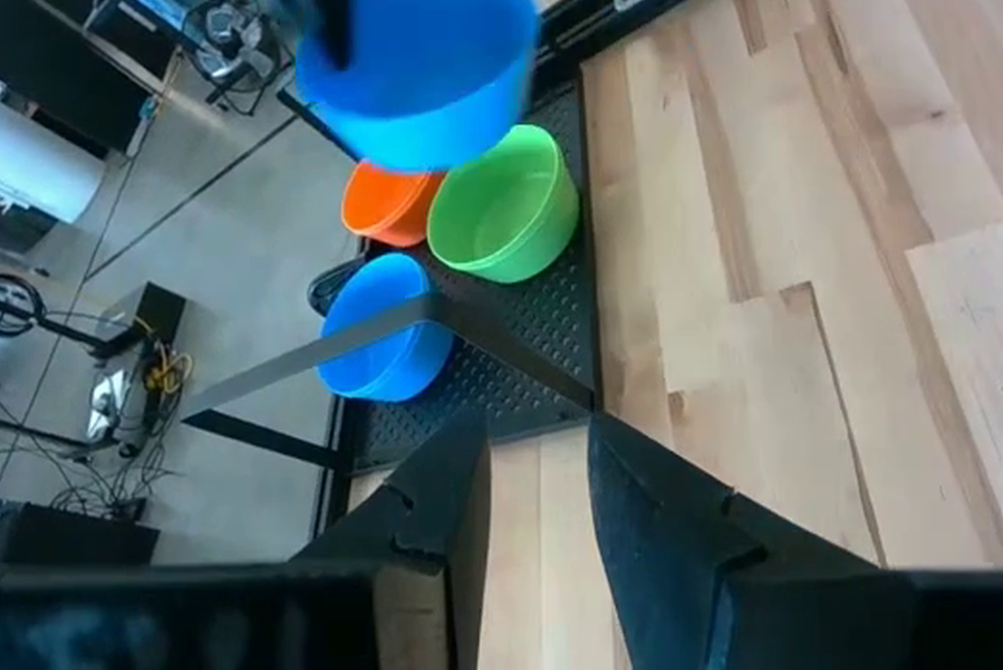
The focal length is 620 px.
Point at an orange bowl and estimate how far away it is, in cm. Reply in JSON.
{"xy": [388, 198], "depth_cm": 58.4}
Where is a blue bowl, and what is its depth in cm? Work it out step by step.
Position in the image: (413, 29)
Edges: (298, 74), (528, 74)
Span in pixels = 528 - 298 = 230 px
Physical span ~ 11.6 cm
Depth = focal length * physical span / span in pixels = 620 * 11.6 / 230 = 31.3 cm
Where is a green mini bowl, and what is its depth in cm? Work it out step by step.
Position in the image: (503, 215)
Edges: (440, 259), (566, 172)
Span in pixels = sqrt((566 - 440)**2 + (259 - 172)**2) = 153 px
Physical span ~ 11.5 cm
Depth = focal length * physical span / span in pixels = 620 * 11.5 / 153 = 46.6 cm
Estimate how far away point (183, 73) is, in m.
5.055
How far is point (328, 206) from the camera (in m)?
2.694
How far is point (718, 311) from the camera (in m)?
0.361
